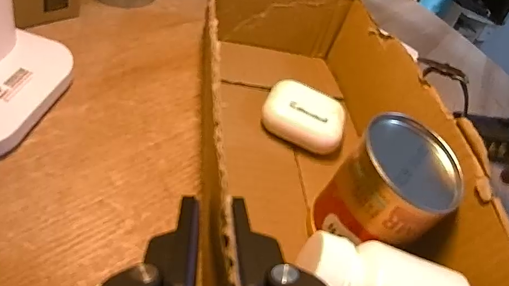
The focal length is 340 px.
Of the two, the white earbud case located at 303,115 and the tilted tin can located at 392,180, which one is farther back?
the white earbud case
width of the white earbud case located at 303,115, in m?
0.053 m
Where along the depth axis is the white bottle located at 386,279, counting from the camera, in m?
0.097 m
